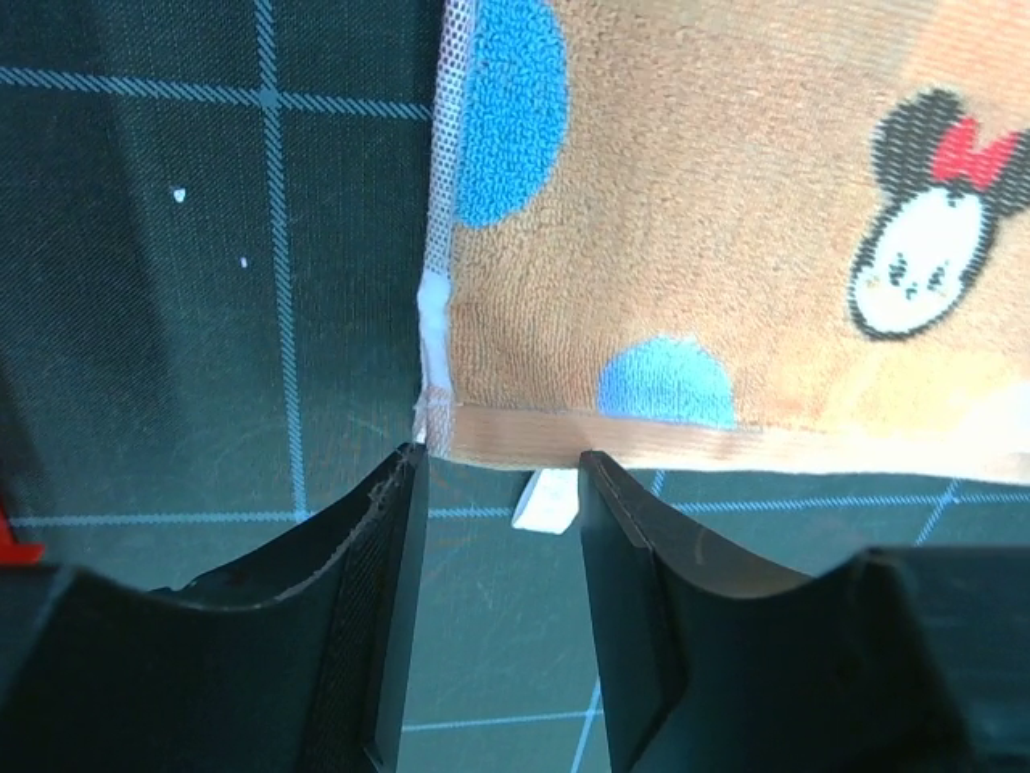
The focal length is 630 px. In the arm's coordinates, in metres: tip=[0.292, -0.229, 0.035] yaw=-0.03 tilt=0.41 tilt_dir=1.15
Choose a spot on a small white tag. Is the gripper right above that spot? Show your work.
Small white tag: pixel (549, 503)
Where the gripper would land: (493, 432)
Gap right in the image ≈ 0.017 m
Gap up in the image ≈ -0.031 m
Image right, in the arm's axes = (cos(yaw), sin(yaw)) = (cos(-0.03), sin(-0.03)) = (1.000, -0.030)
Image up, in the arm's axes = (-sin(yaw), cos(yaw)) = (0.030, 1.000)
Move = gap right · image right + gap up · image up = 0.017 · (1.000, -0.030) + (-0.031) · (0.030, 1.000) = (0.016, -0.032) m
Goal = tip + move = (0.292, -0.229) + (0.016, -0.032) = (0.308, -0.261) m
Distance to move = √(0.016² + (-0.032)²) = 0.036 m
Lined up (within 0.02 m)? 0.036 ≥ 0.02, so no
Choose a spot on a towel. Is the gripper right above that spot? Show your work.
Towel: pixel (728, 242)
Where the gripper would land: (493, 432)
Gap right in the image ≈ 0.057 m
Gap up in the image ≈ 0.047 m
Image right, in the arm's axes = (cos(yaw), sin(yaw)) = (cos(-0.03), sin(-0.03)) = (1.000, -0.030)
Image up, in the arm's axes = (-sin(yaw), cos(yaw)) = (0.030, 1.000)
Move = gap right · image right + gap up · image up = 0.057 · (1.000, -0.030) + 0.047 · (0.030, 1.000) = (0.058, 0.045) m
Goal = tip + move = (0.292, -0.229) + (0.058, 0.045) = (0.350, -0.184) m
Distance to move = √(0.058² + 0.045²) = 0.073 m
Lined up (within 0.02 m)? 0.073 ≥ 0.02, so no
